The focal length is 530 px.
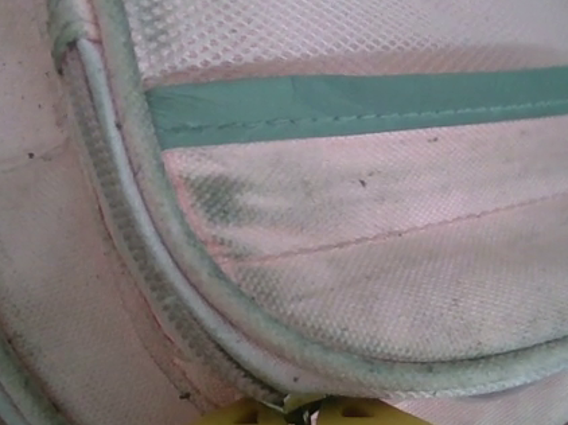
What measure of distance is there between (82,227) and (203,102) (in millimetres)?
34

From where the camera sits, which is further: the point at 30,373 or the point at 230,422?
the point at 30,373

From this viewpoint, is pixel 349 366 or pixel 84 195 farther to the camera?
pixel 84 195

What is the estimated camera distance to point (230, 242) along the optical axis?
0.086m

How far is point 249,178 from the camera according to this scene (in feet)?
0.302

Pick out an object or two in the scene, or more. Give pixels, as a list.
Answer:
- grey-green zip strip (409,102)

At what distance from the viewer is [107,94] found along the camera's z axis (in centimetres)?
8.3

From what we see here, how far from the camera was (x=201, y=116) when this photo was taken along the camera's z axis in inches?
3.60

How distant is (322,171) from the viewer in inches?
3.93

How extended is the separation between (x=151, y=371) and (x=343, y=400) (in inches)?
1.44

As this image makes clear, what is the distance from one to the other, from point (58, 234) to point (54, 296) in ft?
0.038

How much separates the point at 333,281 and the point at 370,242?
0.016m

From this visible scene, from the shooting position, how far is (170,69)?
3.54 inches

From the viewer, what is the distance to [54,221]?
0.100 meters

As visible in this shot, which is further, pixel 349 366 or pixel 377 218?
pixel 377 218

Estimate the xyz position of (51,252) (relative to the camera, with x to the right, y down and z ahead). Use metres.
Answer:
(-0.044, 0.008, 0.100)

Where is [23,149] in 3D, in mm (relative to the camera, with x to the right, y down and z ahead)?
(-50, -12, 101)

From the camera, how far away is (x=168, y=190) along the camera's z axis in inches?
3.18
